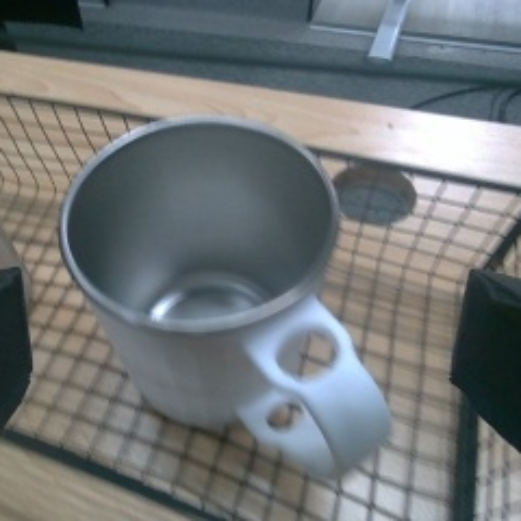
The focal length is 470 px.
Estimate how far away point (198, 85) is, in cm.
36.3
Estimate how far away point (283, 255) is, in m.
0.205
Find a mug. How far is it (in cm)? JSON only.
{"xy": [200, 218], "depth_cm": 20.9}
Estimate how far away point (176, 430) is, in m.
0.208
